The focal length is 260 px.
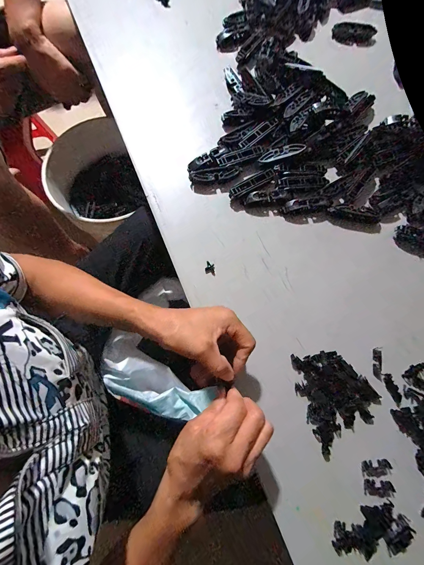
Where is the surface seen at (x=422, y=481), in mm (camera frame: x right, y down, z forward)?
(259, 245, 323)

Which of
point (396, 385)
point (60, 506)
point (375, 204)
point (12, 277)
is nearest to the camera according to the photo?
point (60, 506)

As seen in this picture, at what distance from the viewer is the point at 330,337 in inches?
14.31

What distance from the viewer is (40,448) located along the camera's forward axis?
20.3 cm

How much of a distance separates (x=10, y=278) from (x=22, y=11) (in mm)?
614

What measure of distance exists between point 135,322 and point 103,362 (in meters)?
0.272

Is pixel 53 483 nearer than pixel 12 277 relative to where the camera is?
Yes

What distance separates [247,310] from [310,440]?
0.183 meters

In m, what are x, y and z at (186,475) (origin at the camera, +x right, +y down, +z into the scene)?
(-0.024, 0.184, 0.251)

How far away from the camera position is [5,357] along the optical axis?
19.6cm

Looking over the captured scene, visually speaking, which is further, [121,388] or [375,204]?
[121,388]

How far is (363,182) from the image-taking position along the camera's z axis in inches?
16.12

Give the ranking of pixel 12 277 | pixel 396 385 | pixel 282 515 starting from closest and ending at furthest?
pixel 12 277, pixel 282 515, pixel 396 385

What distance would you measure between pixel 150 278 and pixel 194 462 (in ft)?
1.055

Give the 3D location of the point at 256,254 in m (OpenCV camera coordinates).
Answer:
(0.068, -0.042, 0.400)

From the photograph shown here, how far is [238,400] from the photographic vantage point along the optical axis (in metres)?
0.274

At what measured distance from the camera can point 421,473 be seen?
32.6cm

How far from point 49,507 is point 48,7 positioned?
83.7 centimetres

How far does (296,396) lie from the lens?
0.344 meters

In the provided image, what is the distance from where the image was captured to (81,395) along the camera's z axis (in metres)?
0.250

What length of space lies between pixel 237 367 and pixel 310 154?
340mm

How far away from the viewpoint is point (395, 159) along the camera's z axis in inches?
16.46
